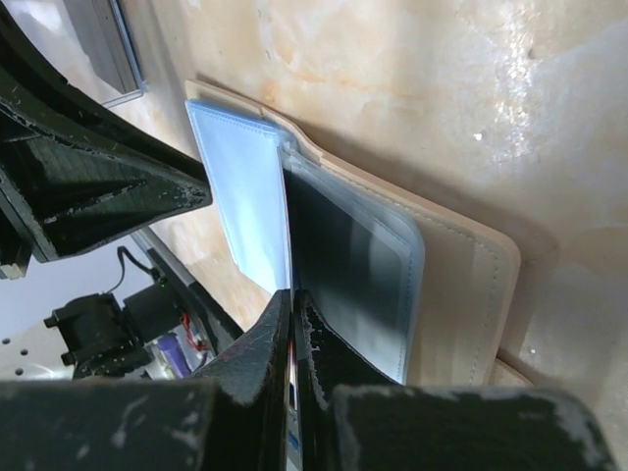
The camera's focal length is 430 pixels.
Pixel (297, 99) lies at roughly 13 cm from the camera.
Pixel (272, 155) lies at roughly 15 cm from the camera.
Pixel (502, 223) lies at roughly 9 cm from the camera.
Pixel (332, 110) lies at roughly 12 cm from the camera.
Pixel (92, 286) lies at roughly 79 cm from the camera.
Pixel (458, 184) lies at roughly 9 cm from the camera.
